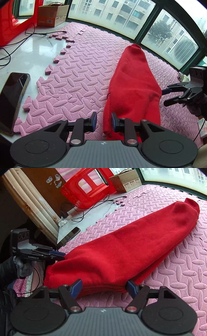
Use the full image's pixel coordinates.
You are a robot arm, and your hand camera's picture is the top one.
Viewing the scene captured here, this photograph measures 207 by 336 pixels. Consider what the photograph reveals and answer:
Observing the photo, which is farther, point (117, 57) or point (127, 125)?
point (117, 57)

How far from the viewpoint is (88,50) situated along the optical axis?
0.36m

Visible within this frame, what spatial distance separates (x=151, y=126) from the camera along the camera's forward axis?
0.08 m

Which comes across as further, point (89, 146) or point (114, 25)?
point (114, 25)

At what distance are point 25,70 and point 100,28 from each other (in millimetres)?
599

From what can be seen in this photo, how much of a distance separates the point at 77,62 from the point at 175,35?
816mm

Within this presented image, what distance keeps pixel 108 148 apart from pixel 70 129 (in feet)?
0.18

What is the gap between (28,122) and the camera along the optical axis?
0.451 ft

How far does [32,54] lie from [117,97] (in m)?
0.32

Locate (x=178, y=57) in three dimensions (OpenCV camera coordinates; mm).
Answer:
(722, -328, 687)

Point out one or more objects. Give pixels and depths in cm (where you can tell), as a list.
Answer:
- phone (13,98)
- pink foam mat (80,72): 26.9 cm
- red garment (132,90): 22.9 cm
- window (116,14)
- pale floor (33,51): 26.1 cm
- cardboard box (52,15)

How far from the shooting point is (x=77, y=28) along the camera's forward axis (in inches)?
18.45

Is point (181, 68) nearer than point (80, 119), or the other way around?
point (80, 119)

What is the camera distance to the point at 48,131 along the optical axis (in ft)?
0.23

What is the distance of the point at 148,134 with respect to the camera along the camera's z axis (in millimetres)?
65

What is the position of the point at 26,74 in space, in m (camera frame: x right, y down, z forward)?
(-0.211, -0.045, 0.193)

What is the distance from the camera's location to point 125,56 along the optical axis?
342 mm

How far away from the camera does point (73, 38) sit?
0.39 metres
